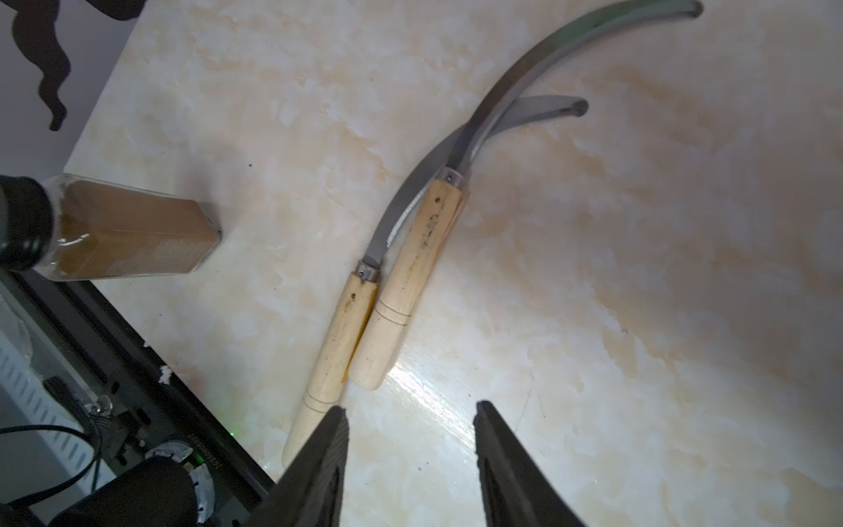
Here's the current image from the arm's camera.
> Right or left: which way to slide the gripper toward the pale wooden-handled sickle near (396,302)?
The pale wooden-handled sickle near (396,302)? left.
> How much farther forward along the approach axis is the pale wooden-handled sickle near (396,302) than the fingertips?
Something like 8.3 cm.
